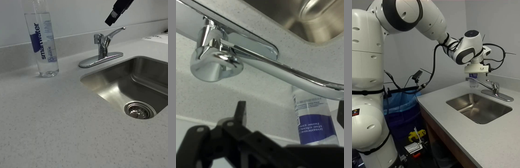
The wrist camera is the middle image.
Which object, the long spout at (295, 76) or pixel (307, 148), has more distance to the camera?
the long spout at (295, 76)

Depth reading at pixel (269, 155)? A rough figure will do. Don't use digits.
eight centimetres

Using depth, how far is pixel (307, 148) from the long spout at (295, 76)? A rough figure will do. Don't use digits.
twelve centimetres

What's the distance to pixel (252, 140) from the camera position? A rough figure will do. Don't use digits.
nine centimetres

